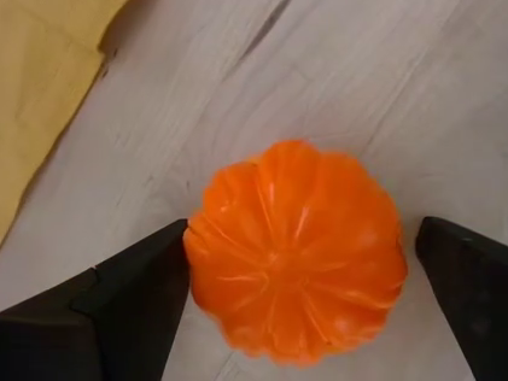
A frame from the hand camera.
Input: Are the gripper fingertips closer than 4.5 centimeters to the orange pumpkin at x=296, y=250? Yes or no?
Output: yes
